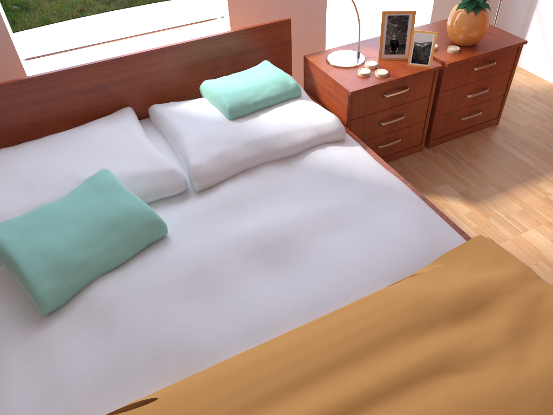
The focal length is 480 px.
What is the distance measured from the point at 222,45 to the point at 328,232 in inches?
38.6

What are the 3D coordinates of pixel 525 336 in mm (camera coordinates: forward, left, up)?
(1109, -576, -300)

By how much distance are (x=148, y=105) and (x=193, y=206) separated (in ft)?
2.18

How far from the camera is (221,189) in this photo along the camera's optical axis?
5.19 ft

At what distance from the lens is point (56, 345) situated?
1170 millimetres

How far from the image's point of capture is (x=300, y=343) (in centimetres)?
112

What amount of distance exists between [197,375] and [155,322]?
199mm

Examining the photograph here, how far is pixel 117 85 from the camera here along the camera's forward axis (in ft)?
6.15

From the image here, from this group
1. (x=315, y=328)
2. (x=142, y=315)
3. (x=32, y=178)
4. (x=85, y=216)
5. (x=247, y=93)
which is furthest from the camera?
(x=247, y=93)

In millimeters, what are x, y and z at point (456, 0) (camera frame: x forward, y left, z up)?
(2700, -1015, 1165)

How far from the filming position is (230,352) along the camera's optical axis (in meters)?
1.14

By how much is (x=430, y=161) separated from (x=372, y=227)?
2.87 ft

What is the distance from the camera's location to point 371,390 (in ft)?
3.35

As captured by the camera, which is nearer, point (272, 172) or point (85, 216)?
point (85, 216)

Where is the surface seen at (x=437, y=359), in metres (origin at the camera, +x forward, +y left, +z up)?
(1.07, -0.36, -0.34)

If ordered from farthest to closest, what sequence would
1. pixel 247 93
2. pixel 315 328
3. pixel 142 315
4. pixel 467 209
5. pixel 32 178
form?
pixel 467 209, pixel 247 93, pixel 32 178, pixel 142 315, pixel 315 328

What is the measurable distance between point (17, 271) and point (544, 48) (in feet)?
9.05

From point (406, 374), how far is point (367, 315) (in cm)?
17

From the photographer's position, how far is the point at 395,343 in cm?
111

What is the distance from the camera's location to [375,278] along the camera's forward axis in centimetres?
128

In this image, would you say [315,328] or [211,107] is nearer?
[315,328]

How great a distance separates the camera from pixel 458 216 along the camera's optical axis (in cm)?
190
